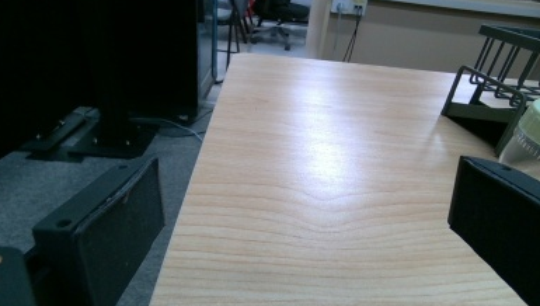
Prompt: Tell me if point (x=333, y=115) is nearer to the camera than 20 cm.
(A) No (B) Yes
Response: A

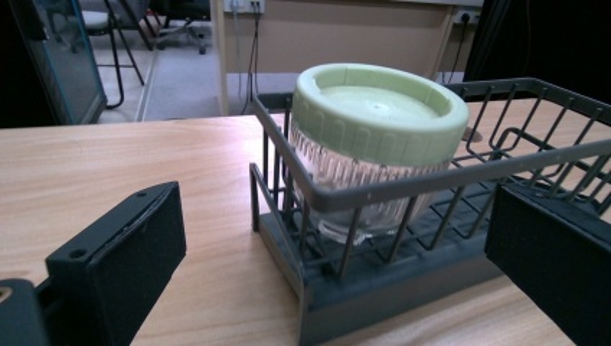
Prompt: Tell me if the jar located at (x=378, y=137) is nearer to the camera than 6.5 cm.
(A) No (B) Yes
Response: A

